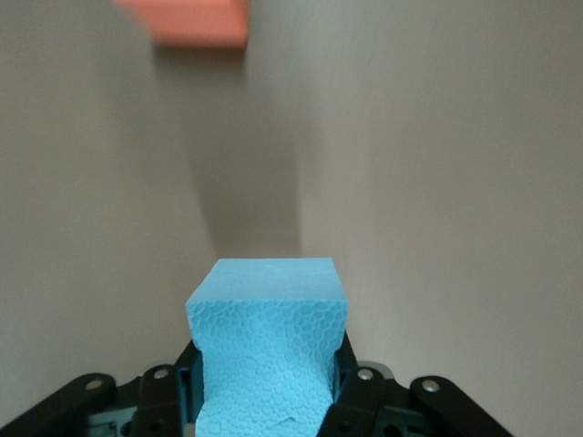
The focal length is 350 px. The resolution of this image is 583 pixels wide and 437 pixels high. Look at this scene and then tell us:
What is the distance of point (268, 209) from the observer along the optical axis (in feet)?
0.849

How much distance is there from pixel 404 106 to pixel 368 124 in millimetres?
28

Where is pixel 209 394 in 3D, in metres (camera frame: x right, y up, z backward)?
(-0.033, -0.067, -0.136)

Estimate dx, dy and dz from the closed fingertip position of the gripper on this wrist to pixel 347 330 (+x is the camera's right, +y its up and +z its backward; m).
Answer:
(0.052, -0.022, -0.110)

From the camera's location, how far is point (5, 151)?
254 mm

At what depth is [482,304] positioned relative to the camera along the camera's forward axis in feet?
0.884

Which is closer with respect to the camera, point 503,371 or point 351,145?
point 351,145

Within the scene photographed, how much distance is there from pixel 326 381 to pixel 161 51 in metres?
0.231

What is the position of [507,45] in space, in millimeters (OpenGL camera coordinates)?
(145, 120, -237)

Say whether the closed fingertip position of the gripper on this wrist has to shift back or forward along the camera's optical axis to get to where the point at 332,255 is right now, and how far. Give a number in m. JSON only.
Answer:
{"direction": "forward", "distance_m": 0.100}

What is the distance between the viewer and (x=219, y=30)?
0.735 feet

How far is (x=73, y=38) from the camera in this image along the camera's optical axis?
0.239 metres

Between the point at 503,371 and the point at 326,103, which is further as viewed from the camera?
the point at 503,371

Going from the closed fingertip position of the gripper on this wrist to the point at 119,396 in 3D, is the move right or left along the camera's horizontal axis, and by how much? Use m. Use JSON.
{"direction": "left", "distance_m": 0.045}

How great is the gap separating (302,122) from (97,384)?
0.196 m

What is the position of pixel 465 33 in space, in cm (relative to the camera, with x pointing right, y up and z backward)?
(11.5, 12.8, -23.6)

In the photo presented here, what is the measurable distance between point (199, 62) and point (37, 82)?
115 millimetres

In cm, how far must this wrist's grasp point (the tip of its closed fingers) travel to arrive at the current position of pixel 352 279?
11.8

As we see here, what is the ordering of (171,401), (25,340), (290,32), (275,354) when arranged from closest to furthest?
(171,401) < (275,354) < (290,32) < (25,340)

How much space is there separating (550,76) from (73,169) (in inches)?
13.50

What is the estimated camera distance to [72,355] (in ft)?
0.925

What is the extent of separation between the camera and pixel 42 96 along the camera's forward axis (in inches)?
9.71

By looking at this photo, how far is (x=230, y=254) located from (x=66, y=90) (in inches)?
6.40

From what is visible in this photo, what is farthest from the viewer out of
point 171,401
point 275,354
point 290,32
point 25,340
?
point 25,340

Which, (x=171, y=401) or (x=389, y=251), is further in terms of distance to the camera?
(x=389, y=251)

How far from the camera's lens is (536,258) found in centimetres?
26.2

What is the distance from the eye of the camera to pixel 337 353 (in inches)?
5.33
